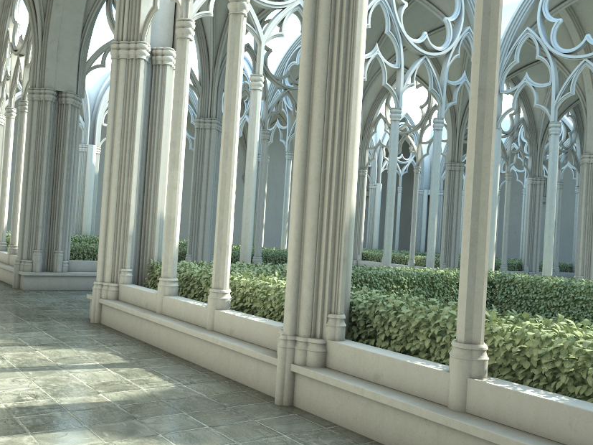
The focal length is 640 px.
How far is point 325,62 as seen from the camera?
5.44 m

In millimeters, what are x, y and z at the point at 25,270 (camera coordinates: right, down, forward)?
(-5428, 970, 12672)

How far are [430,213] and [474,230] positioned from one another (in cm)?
926

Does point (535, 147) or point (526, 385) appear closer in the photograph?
point (526, 385)

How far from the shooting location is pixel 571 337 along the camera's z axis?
426 centimetres

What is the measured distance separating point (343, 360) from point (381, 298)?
979mm

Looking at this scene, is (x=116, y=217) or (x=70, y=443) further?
(x=116, y=217)

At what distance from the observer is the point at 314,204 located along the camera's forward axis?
213 inches

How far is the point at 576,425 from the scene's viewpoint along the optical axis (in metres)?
3.59

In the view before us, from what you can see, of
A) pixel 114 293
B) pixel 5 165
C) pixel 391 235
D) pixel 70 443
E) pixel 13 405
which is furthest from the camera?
pixel 5 165

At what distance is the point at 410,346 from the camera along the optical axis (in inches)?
202

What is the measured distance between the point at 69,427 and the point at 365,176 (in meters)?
20.6

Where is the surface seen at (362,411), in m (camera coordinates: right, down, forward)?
(0.49, 1.40, 4.74)

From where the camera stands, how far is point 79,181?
21.9 m

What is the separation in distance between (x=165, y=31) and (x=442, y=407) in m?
7.44

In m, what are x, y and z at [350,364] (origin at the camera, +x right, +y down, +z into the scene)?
(0.44, 1.14, 5.09)

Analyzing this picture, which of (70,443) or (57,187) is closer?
(70,443)

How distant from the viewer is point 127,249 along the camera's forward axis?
9043mm

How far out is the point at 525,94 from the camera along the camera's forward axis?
23025mm

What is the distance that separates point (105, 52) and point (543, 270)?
409 inches

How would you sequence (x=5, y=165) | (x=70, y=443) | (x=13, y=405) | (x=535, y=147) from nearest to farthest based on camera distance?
1. (x=70, y=443)
2. (x=13, y=405)
3. (x=5, y=165)
4. (x=535, y=147)

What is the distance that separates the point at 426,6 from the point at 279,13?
5.28 meters

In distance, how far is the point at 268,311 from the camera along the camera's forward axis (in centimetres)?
691
